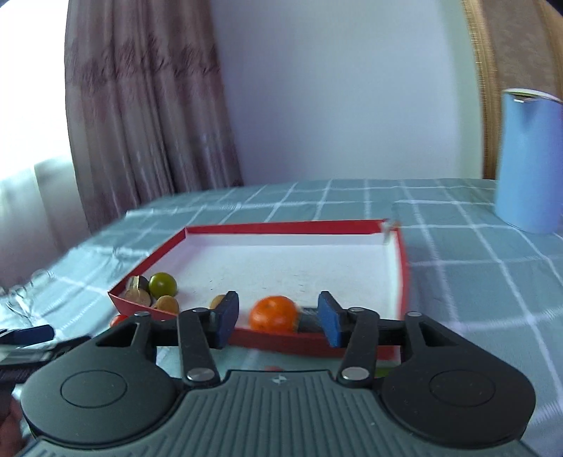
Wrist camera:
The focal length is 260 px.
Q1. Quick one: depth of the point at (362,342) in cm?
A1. 7.1 centimetres

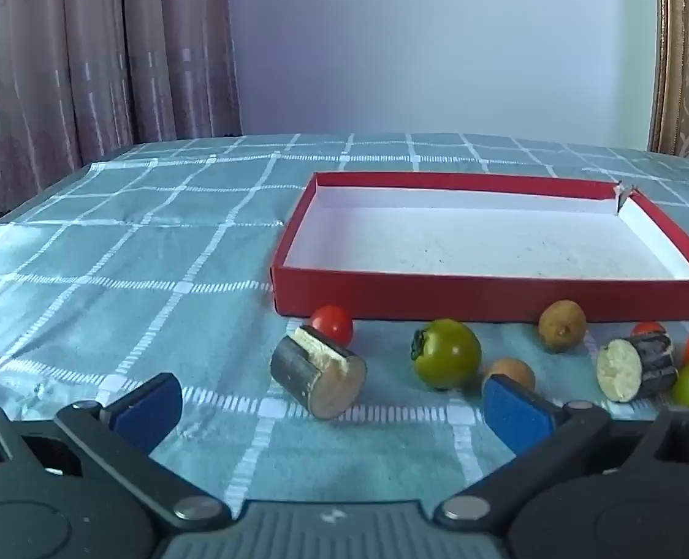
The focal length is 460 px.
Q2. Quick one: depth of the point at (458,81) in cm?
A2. 111.9 centimetres

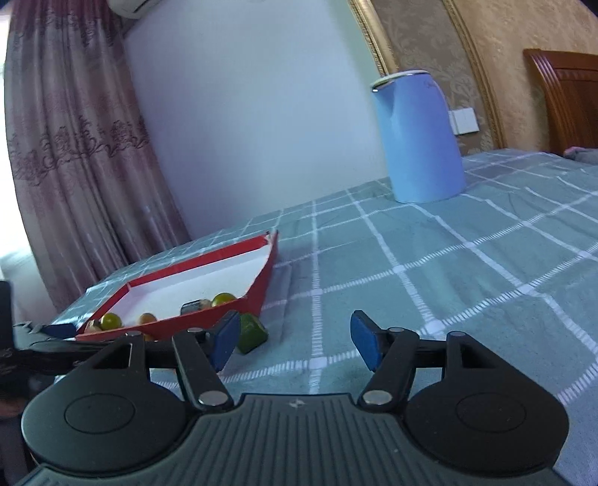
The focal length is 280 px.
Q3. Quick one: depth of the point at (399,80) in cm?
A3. 37.8 centimetres

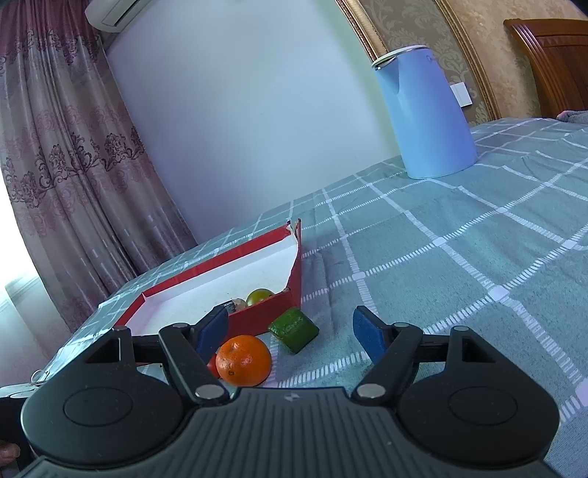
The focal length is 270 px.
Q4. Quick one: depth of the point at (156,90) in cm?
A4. 116.2 centimetres

